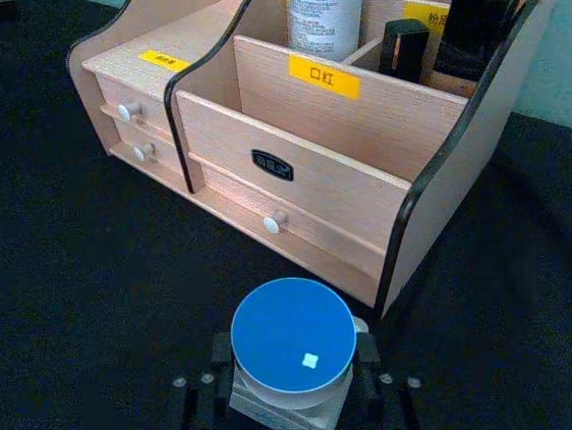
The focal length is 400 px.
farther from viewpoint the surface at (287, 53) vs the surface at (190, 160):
the surface at (190, 160)
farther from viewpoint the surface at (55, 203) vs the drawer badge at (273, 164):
the surface at (55, 203)
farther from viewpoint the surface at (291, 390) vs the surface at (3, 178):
the surface at (3, 178)
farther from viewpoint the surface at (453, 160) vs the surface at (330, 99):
the surface at (330, 99)
